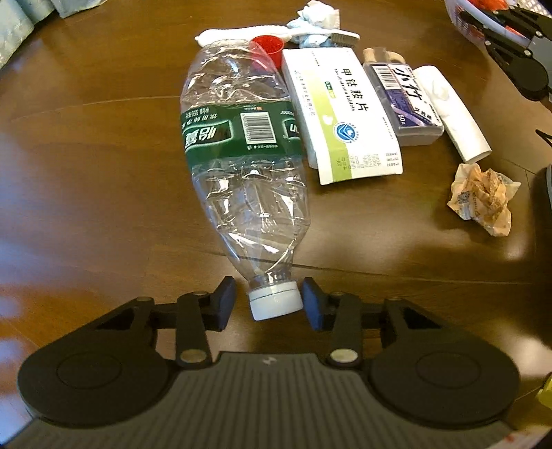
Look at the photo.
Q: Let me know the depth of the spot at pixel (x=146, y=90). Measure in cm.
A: 22.5 cm.
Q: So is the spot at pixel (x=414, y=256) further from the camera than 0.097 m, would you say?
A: Yes.
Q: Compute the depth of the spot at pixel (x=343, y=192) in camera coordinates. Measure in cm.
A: 19.0 cm.
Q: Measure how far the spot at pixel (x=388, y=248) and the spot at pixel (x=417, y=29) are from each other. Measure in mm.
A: 341 mm.
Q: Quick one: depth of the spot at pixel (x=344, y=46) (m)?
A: 0.216 m.
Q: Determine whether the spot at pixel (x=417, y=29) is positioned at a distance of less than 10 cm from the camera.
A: No.
